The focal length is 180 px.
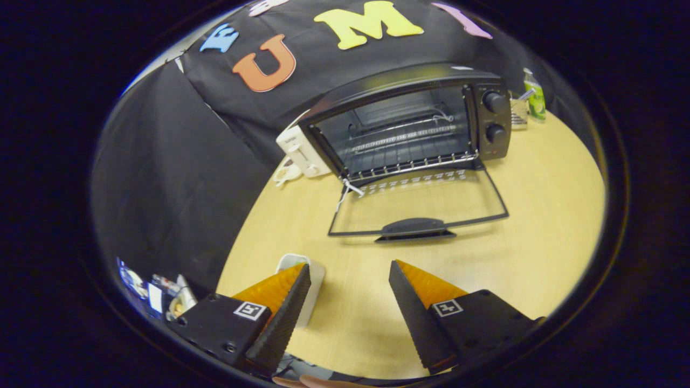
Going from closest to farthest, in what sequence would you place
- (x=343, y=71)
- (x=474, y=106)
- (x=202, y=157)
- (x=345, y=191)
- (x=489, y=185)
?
(x=474, y=106)
(x=489, y=185)
(x=345, y=191)
(x=343, y=71)
(x=202, y=157)

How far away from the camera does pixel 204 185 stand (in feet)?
1.98

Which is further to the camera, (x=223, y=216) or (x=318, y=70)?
(x=223, y=216)

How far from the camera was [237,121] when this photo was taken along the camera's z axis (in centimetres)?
67.3

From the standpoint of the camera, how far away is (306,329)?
0.650 feet

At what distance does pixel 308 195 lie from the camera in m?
0.42

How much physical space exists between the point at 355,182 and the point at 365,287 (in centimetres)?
21.6

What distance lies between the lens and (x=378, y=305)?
0.629ft

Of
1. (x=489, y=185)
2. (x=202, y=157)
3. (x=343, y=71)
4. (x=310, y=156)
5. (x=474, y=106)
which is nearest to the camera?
(x=474, y=106)

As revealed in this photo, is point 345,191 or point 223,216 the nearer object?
point 345,191

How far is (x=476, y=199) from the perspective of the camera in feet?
0.72

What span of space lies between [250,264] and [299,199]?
0.23 m

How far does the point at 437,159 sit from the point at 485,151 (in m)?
0.09

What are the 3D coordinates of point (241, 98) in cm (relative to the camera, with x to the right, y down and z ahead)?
(-51.0, -55.3, 57.6)

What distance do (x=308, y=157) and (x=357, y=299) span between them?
13.52 inches

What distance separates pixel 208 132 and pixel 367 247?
909 mm

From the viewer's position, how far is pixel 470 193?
0.23 m

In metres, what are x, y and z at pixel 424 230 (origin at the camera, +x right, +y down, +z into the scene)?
(0.090, 0.042, 0.199)

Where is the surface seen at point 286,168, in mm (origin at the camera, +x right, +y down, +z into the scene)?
(-208, -120, 546)

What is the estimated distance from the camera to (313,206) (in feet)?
1.25

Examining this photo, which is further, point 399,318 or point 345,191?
point 345,191

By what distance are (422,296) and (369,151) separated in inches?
12.79

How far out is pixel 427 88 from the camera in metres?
0.16
